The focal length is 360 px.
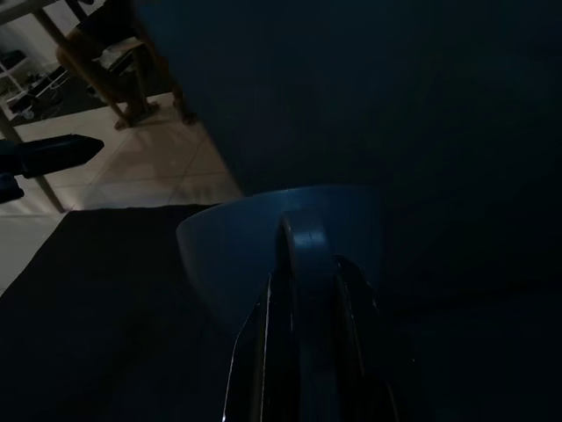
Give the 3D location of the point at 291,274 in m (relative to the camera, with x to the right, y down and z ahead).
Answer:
(0.002, 0.018, 0.094)

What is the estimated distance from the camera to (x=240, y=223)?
12.1 cm

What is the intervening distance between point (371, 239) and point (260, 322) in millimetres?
74

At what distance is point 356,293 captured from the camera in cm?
8.6

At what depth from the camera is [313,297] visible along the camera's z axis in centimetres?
9.3

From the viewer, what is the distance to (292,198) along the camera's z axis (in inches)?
4.69

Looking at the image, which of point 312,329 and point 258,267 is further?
point 258,267

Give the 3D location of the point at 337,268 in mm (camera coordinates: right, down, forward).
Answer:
(15, 17, 97)

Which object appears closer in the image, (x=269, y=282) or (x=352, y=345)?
(x=352, y=345)

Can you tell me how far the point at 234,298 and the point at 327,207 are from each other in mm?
46

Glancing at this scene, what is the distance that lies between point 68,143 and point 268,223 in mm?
292

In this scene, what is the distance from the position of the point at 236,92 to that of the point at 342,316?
36.2 cm

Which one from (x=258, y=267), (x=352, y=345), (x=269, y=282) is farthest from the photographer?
(x=258, y=267)

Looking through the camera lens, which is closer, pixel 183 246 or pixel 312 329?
pixel 312 329

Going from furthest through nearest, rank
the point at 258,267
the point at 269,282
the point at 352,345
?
the point at 258,267
the point at 269,282
the point at 352,345

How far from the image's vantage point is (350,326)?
0.075 meters

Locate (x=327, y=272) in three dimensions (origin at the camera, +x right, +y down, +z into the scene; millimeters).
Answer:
(12, 18, 93)

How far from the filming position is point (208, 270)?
13.0 cm

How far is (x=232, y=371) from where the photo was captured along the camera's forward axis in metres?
0.071

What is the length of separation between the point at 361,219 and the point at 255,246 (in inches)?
1.73

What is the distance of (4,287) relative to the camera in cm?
131.0

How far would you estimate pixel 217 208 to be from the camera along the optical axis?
127 mm

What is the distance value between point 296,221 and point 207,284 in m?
0.050
